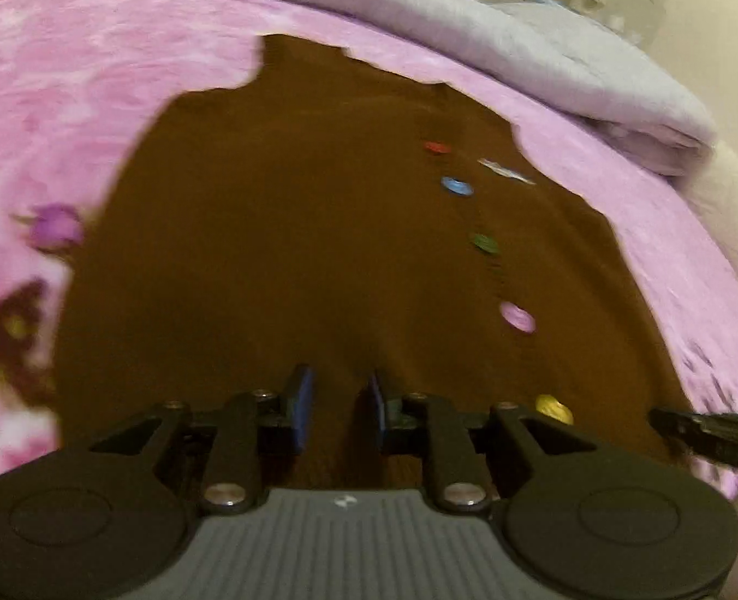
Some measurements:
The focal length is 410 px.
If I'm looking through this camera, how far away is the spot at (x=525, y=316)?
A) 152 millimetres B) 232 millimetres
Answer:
B
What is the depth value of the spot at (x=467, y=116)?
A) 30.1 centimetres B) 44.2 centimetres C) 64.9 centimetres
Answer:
B
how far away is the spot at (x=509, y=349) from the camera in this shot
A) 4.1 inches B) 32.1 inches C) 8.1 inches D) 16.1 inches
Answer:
C
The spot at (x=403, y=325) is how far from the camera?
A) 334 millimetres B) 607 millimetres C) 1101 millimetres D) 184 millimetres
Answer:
D
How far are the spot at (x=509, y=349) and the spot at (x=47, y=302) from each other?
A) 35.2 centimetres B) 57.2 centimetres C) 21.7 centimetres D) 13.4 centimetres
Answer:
C
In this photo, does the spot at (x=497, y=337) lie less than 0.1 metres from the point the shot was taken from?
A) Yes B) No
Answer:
B
